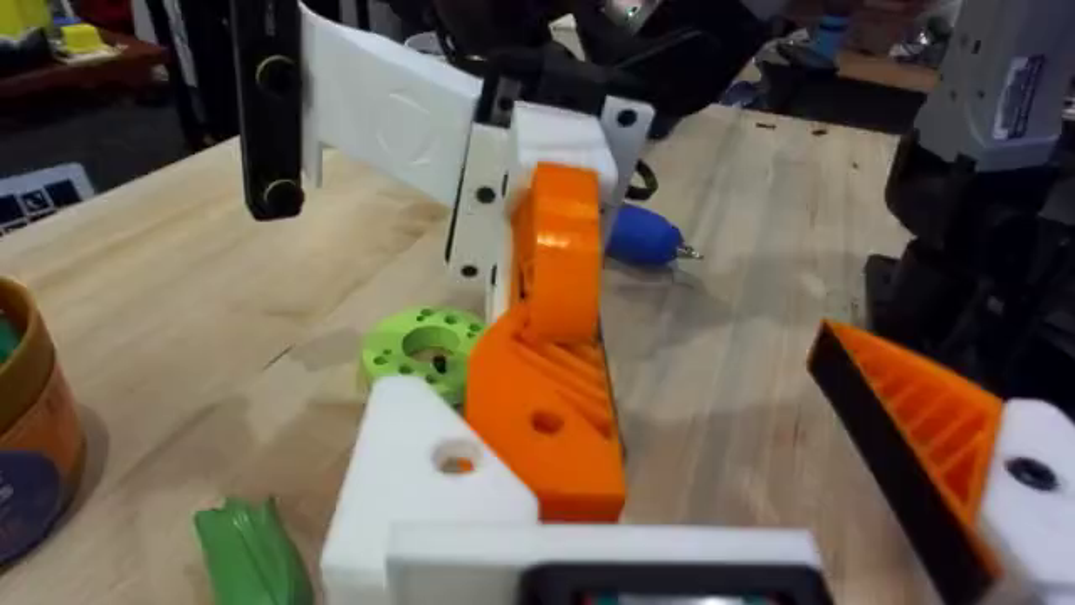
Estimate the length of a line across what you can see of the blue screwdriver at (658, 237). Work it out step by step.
Real size ≈ 4.1 cm
Endpoints: (649, 264), (665, 218)
Size in the image = √((665 − 649)² + (264 − 218)²) = 49 px
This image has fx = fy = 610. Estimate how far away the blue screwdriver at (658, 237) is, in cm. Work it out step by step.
Distance = focal length × real size / size in the image = 610 × 4.1 / 49 = 51.0 cm
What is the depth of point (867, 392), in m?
0.174
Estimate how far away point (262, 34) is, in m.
0.270
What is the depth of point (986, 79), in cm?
34.9
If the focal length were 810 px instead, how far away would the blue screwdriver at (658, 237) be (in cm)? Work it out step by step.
Distance = focal length × real size / size in the image = 810 × 4.1 / 49 = 67.8 cm
